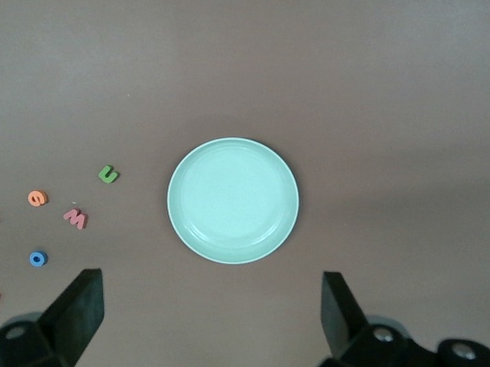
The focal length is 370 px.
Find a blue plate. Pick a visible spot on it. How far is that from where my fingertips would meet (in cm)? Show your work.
Where the fingertips would meet: at (215, 280), depth: about 16.4 cm
Blue plate: at (232, 193), depth: about 58.0 cm
Forward = object depth - fingertip depth = 58.0 - 16.4 = 41.6 cm
Right of the fingertips: about -0.1 cm
Down from the fingertips: about 1.6 cm
Total distance = sqrt(forward^2 + right^2 + down^2) = sqrt(41.6^2 + (-0.1)^2 + 1.6^2) = 41.6 cm
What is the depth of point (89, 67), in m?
0.565
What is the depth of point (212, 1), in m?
0.543
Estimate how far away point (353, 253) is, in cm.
59.1
